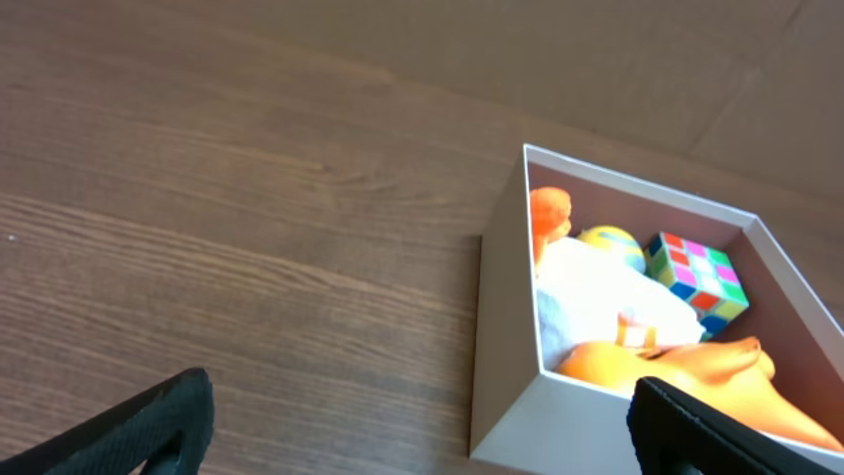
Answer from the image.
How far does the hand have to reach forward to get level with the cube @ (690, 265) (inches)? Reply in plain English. The fingertips would draw even with the cube @ (690, 265) after a forward move of 8.1 in.
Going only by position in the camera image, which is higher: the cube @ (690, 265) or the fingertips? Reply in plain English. The cube @ (690, 265) is higher in the camera image.
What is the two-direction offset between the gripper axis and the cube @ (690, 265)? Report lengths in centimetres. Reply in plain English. In gripper coordinates, pointing the fingers straight at the cube @ (690, 265) calls for a shift of 19.9 cm to the right and 8.5 cm down.
